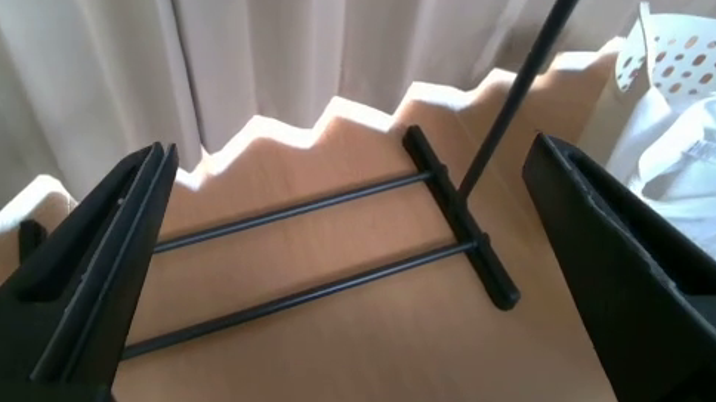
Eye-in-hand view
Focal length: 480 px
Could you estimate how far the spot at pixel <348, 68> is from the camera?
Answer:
It's about 979 millimetres away.
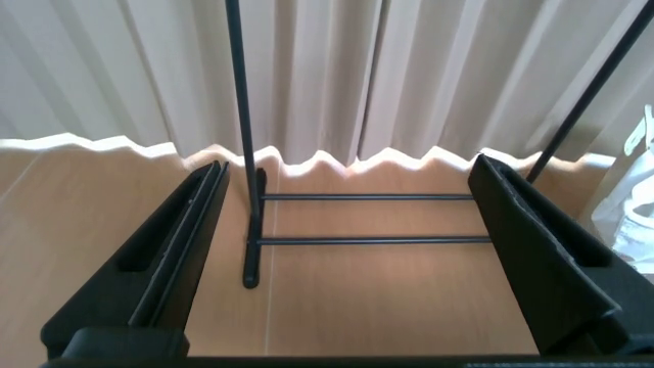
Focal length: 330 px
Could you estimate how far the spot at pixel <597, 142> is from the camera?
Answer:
It's about 1201 millimetres away.
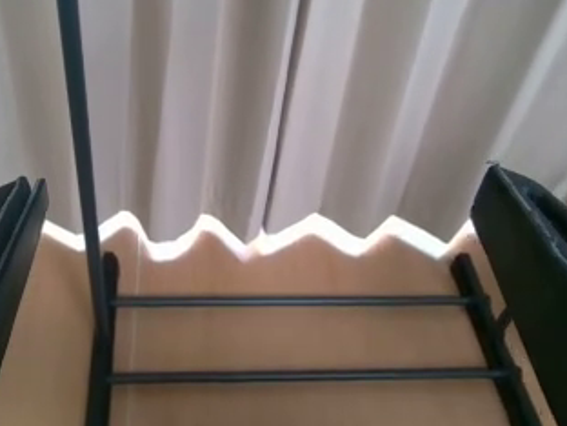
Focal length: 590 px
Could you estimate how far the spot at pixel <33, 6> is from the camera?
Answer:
It's about 887 millimetres away.
